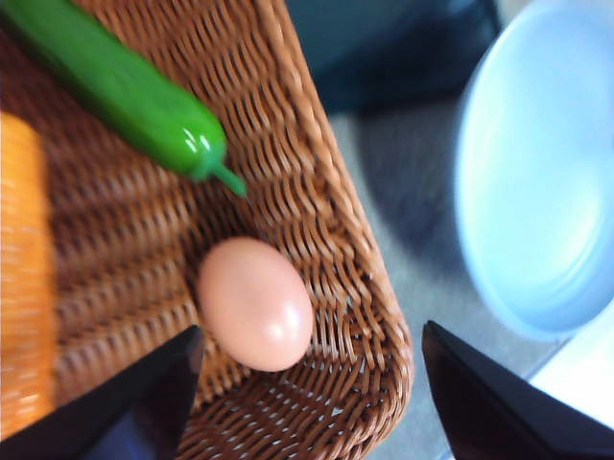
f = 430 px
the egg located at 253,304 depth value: 17.6 cm
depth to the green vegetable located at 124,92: 17.0 cm
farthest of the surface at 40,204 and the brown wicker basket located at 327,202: The brown wicker basket located at 327,202
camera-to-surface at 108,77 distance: 16.9 cm
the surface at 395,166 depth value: 29.3 cm
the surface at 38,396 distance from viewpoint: 13.4 cm
